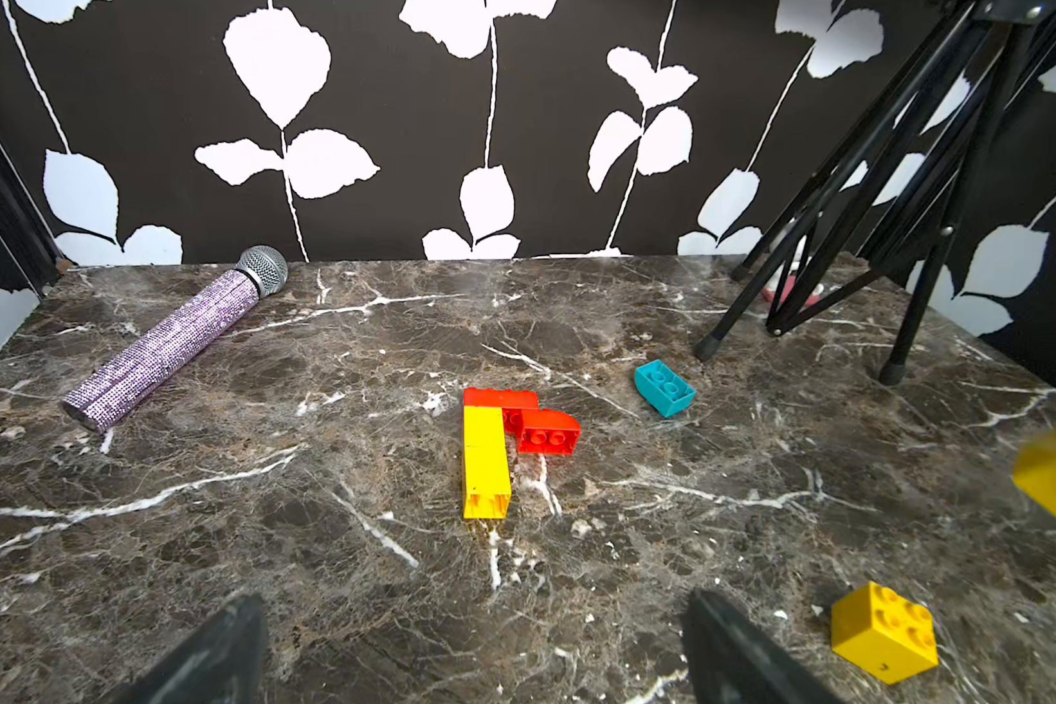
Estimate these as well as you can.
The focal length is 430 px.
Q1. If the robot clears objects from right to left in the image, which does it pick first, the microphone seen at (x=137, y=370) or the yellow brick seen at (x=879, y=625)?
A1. The yellow brick.

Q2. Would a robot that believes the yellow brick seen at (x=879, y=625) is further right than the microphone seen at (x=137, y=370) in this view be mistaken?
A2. No.

